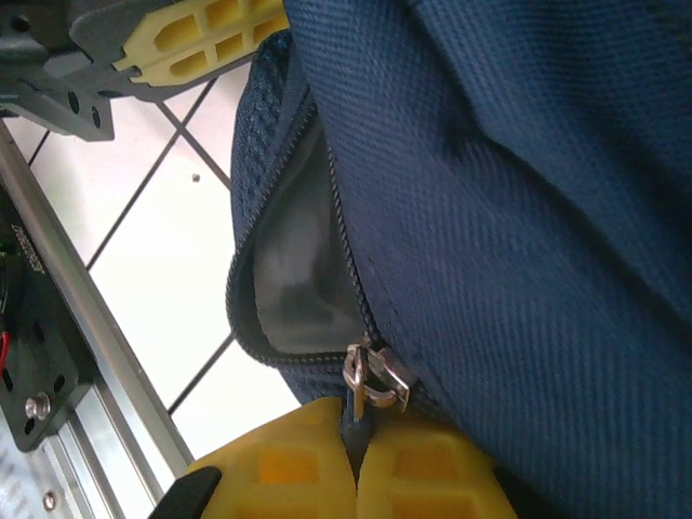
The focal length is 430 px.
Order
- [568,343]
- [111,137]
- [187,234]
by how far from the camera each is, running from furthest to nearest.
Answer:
[187,234] > [111,137] > [568,343]

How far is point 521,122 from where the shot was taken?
58mm

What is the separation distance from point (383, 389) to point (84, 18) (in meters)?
0.084

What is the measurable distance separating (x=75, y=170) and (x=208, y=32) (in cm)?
21.0

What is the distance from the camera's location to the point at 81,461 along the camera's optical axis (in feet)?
0.740

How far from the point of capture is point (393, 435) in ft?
0.236

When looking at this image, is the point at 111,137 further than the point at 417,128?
Yes

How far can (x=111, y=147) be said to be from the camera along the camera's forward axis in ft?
0.786

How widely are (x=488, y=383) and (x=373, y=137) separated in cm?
3.9

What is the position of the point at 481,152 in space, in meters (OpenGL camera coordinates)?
(0.019, 0.015, -0.059)

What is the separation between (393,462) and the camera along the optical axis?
6.5cm

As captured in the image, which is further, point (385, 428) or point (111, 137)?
point (111, 137)

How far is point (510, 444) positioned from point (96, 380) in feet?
0.757

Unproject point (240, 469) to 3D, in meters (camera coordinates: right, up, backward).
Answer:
(-0.016, -0.030, -0.063)

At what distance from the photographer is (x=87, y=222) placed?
0.244 metres

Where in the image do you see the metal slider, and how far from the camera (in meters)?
[374, 376], 0.073 meters

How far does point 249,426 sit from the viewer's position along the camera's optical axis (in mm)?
179

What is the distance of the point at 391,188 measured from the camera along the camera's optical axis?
6.4cm
